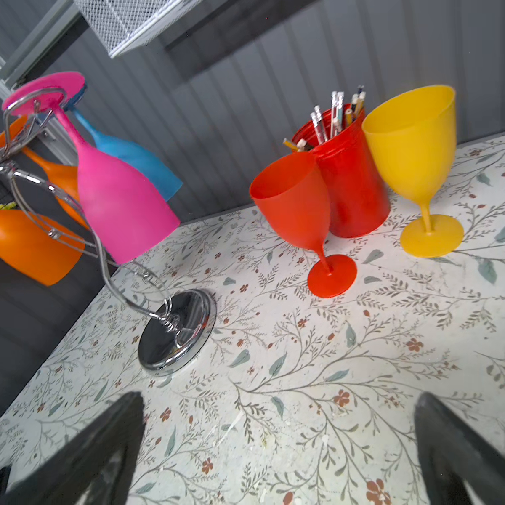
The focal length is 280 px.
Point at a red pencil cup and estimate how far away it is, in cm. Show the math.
Position in the image: (359, 198)
Endpoints: (332, 138), (358, 236)
Size in pixels = sqrt((358 - 332)**2 + (236 - 138)**2) = 101 px
Physical size ~ 14.8 cm
Depth = focal length * physical size / size in pixels = 280 * 14.8 / 101 = 41.0 cm
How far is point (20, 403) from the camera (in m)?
0.567
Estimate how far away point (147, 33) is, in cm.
41.0
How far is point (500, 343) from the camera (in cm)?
25.8
